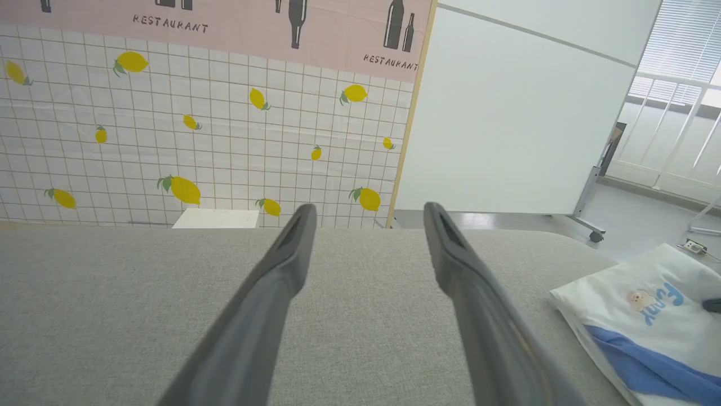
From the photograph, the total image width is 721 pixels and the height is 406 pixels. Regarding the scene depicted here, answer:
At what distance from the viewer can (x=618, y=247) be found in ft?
4.560

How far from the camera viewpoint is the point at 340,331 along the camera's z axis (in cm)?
26.0

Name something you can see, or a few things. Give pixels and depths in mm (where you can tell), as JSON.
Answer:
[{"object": "white board", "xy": [507, 130], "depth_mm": 1229}, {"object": "lemon-patterned wall", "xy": [197, 141], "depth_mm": 820}, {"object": "garment", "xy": [637, 315]}]

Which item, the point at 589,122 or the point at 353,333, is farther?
the point at 589,122

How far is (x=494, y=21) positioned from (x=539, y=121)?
1.647 feet

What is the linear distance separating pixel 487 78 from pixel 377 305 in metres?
1.120

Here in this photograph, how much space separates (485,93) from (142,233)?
1.212 m

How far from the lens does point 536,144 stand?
1295 millimetres

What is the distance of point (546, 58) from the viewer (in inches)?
44.48

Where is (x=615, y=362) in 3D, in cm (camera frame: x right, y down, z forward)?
(25.4, 16.7, 25.6)

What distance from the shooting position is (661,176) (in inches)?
99.60

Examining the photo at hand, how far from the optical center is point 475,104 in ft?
3.753

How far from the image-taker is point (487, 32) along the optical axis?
3.401ft

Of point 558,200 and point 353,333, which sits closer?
point 353,333

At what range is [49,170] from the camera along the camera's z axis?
0.763 meters

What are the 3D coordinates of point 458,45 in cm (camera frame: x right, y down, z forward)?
(38.0, -55.7, 103.2)

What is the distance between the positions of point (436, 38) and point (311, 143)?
60.6 centimetres

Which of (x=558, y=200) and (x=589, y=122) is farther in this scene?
(x=558, y=200)
